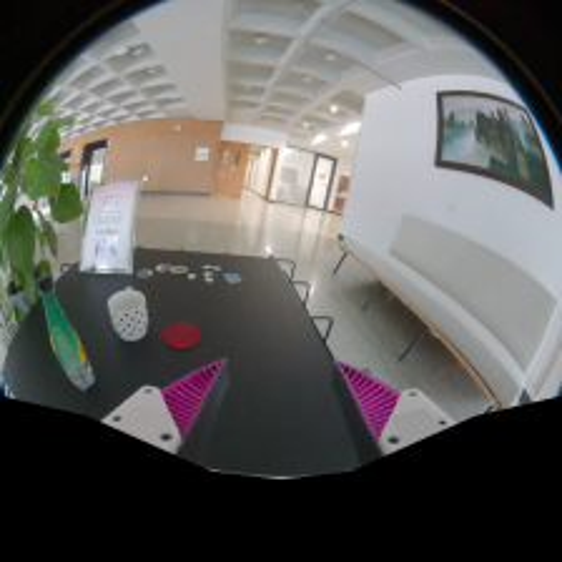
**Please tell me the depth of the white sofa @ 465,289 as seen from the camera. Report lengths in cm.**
approx. 114.2 centimetres

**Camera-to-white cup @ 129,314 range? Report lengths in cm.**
approx. 34.6 centimetres

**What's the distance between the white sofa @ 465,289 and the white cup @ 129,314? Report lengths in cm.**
approx. 179.7 centimetres

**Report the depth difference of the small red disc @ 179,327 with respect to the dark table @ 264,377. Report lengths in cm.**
approx. 6.9 centimetres

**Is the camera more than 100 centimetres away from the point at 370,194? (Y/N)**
Y

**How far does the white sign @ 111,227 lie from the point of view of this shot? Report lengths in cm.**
approx. 56.8 centimetres

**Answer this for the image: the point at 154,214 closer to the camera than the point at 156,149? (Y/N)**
Y

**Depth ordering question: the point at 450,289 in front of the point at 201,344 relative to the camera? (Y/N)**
N

